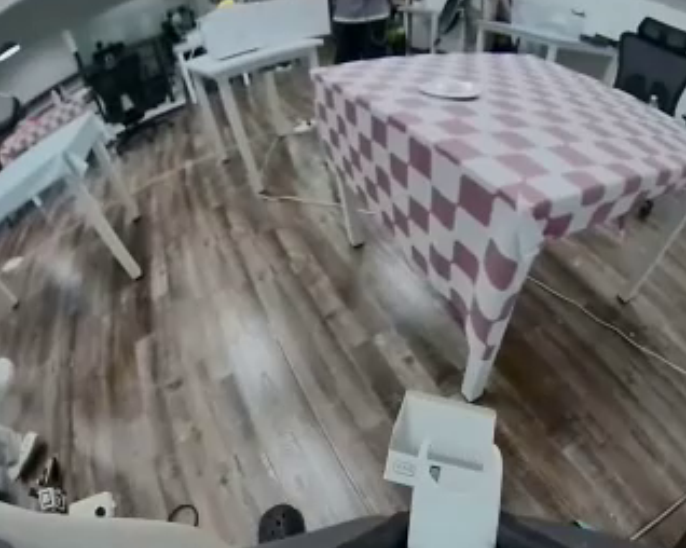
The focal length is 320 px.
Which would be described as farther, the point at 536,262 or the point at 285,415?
the point at 536,262

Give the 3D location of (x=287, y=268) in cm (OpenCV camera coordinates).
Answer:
(-24.5, -2.6, 153.9)

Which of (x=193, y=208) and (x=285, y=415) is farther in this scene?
(x=193, y=208)

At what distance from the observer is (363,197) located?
105.8 cm

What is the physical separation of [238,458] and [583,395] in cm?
117.4

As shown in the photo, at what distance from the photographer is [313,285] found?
4.686 ft

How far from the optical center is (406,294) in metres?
1.302

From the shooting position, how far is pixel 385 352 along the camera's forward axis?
3.691 ft

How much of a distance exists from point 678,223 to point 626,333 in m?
0.487

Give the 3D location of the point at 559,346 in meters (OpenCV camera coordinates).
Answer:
(0.782, 0.240, 0.992)

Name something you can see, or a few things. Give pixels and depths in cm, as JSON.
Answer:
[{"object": "pan", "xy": [449, 91], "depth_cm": 76.3}]

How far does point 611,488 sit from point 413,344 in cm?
83.3

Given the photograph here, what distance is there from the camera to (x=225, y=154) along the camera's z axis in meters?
2.561

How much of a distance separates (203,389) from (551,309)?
1.368m

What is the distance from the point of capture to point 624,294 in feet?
3.483

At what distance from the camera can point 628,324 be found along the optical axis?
3.236 feet

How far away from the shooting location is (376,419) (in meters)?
0.954

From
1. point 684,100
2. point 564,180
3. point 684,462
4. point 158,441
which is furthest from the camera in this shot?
point 684,100
